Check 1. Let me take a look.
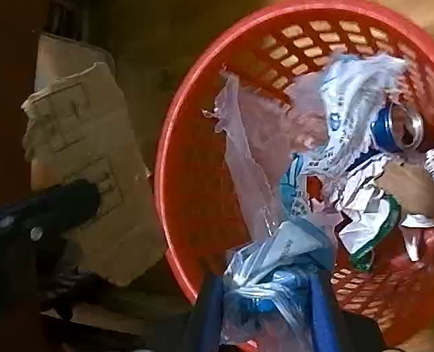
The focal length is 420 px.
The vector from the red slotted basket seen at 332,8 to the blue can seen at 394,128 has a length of 186 mm.
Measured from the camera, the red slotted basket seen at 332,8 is 272 mm away.
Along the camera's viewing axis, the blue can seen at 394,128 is 408 mm out.
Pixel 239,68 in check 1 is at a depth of 355 mm.
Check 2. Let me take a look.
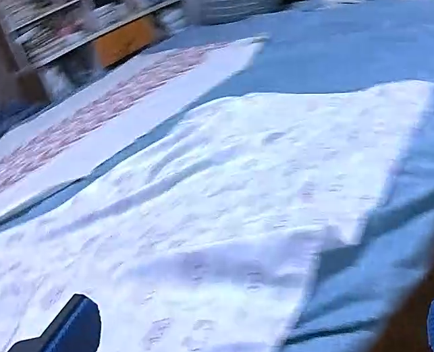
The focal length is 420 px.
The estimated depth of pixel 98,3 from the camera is 2529 mm.
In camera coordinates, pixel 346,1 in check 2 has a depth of 1547 mm.
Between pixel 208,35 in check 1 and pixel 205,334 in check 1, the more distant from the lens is pixel 208,35 in check 1.
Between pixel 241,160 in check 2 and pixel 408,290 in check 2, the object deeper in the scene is pixel 241,160 in check 2.
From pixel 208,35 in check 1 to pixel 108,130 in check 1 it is 511 mm.
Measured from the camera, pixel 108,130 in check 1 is 201 mm away.
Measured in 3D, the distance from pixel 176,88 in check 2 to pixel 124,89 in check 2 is 353 mm.
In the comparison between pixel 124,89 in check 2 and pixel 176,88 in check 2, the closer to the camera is pixel 176,88 in check 2.
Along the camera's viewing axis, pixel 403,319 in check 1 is 234 mm out.
